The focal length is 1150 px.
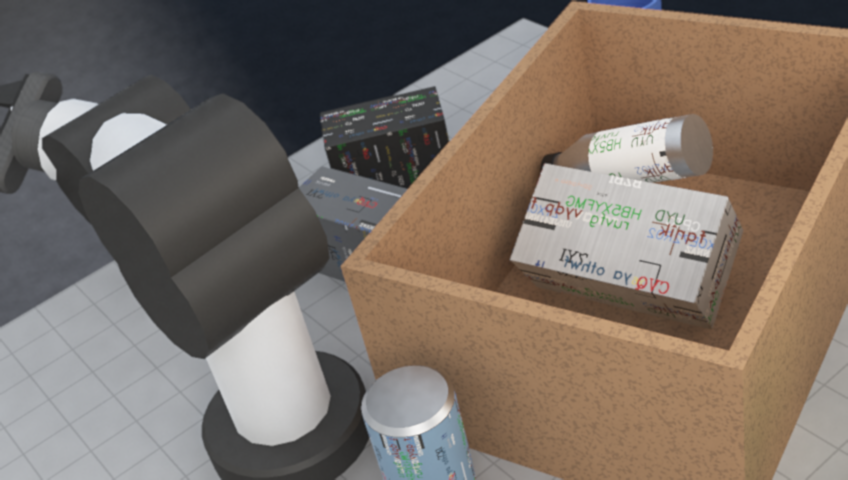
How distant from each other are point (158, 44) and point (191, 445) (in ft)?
8.517

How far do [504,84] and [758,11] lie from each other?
6.875 ft

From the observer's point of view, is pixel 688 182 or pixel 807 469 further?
pixel 688 182

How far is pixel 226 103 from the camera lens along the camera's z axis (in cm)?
80.2

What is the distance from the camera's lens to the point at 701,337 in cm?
94.7

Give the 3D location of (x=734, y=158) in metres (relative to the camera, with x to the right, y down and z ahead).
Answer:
(0.294, -0.077, 1.085)

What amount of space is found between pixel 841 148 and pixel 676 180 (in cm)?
28.4

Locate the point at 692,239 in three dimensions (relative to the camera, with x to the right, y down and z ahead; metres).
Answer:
(0.214, 0.000, 0.913)

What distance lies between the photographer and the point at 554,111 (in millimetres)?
1069

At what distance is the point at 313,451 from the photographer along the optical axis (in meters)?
0.887

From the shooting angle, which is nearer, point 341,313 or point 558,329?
point 558,329

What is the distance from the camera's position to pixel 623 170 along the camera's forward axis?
3.207 feet

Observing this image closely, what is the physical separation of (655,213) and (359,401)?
0.934ft

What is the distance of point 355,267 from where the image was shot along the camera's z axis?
0.836 meters

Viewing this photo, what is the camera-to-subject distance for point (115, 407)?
1019mm

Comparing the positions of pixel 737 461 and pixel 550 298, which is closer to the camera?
pixel 737 461

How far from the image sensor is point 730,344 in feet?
3.068
